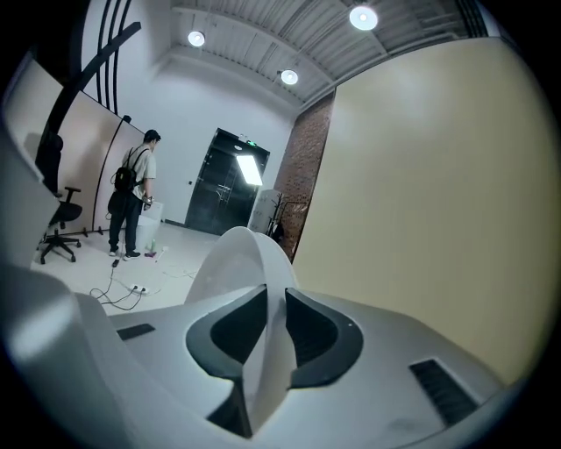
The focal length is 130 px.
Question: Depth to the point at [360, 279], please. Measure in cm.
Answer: About 26.7 centimeters.

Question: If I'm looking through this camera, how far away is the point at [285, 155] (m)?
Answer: About 4.254 meters.

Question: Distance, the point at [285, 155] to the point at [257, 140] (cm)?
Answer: About 106.1 centimeters.

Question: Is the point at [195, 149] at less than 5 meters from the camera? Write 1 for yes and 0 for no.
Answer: 1

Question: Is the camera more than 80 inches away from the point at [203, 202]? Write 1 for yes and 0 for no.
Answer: 1

